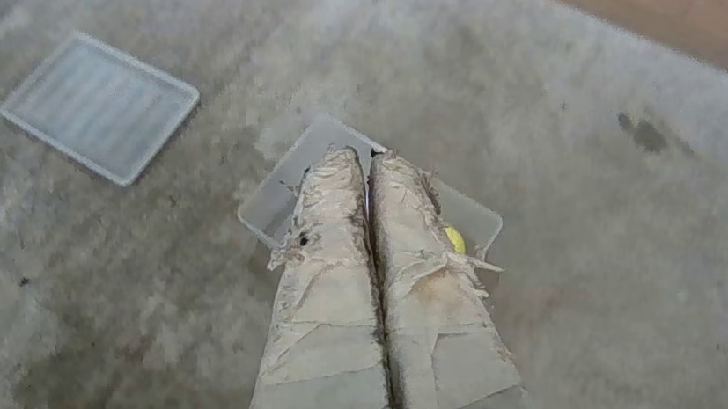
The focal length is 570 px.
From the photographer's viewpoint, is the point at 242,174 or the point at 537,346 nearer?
the point at 537,346

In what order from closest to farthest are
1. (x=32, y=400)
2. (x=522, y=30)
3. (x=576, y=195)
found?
(x=32, y=400), (x=576, y=195), (x=522, y=30)

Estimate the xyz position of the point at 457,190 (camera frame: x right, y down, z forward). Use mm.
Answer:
(120, -18, 767)

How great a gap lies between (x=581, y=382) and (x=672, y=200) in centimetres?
27.3

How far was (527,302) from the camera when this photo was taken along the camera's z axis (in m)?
0.704

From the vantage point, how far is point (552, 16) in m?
0.895

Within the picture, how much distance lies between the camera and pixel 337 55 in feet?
2.858

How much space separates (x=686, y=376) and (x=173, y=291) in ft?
2.028

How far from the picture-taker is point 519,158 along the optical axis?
0.789 m

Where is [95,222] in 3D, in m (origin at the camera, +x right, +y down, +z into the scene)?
(-0.376, 0.025, 0.758)

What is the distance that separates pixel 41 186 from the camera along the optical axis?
0.783 m

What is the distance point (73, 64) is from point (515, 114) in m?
0.692

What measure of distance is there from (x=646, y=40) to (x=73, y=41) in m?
0.900

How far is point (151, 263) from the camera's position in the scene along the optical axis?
731 mm

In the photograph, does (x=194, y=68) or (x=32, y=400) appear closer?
(x=32, y=400)

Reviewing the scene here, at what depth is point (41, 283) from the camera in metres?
0.720

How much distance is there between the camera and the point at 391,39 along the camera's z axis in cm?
88.2

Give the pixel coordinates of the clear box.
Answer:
(278, 204)
